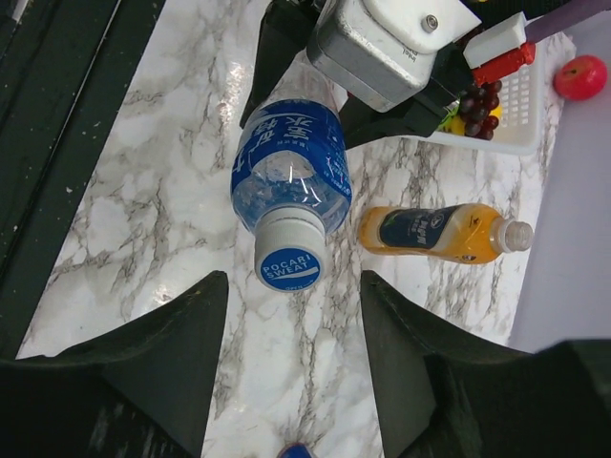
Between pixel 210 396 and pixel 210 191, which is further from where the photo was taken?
pixel 210 191

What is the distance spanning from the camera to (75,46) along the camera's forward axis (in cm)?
35.8

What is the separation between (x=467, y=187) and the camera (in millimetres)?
614

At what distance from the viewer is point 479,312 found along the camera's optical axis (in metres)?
0.64

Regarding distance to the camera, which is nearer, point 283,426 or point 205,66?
point 205,66

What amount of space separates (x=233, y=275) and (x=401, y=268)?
9.93 inches

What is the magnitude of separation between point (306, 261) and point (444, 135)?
1.167 feet

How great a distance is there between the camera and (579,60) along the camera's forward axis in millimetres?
684

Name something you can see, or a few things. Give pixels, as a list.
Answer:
- small blue cap [296,450]

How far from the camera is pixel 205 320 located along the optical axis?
0.376ft

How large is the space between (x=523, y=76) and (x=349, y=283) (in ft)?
1.30

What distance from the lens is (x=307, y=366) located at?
481mm

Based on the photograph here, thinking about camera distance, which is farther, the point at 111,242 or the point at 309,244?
the point at 111,242

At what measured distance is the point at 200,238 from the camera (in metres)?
0.41

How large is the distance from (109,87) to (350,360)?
0.43m

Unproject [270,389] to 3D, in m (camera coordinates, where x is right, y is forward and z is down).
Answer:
(-0.046, 0.458, 0.195)

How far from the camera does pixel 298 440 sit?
477 millimetres

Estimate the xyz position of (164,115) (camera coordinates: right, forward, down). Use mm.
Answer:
(-152, 396, -122)
